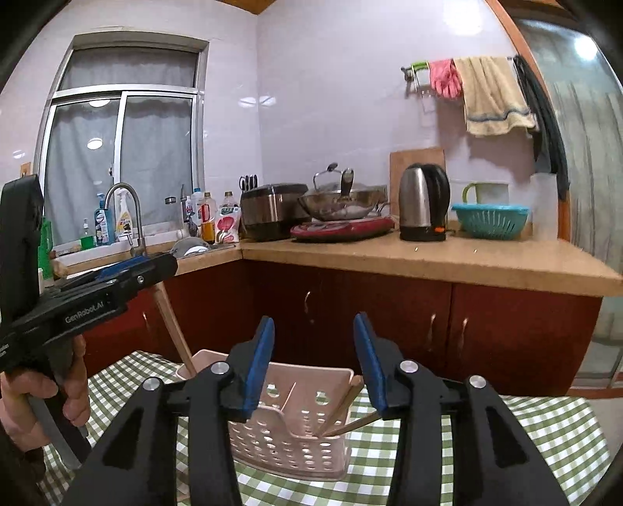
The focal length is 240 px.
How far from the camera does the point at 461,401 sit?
0.061 metres

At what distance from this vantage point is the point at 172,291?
26.58 inches

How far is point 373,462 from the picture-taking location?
214 millimetres

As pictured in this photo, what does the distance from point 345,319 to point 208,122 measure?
1.419 metres

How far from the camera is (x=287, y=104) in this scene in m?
1.286

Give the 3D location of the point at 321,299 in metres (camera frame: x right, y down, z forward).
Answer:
(0.024, 0.100, 0.658)

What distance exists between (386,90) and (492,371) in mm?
1174

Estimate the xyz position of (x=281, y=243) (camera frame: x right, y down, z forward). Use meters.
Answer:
(-0.114, -0.073, 0.859)

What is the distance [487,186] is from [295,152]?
3.555 ft

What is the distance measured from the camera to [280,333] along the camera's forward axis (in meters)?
0.832

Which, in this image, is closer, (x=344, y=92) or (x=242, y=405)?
(x=242, y=405)

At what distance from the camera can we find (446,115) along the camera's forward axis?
745 mm

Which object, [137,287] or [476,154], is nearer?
[137,287]

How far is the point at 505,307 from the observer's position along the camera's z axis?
345mm

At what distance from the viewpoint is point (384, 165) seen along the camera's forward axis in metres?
1.004

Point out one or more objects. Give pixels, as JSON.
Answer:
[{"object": "wooden handle", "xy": [171, 323]}, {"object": "caddy", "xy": [296, 432]}]

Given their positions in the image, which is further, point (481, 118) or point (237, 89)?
point (237, 89)

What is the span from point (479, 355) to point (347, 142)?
1088 mm
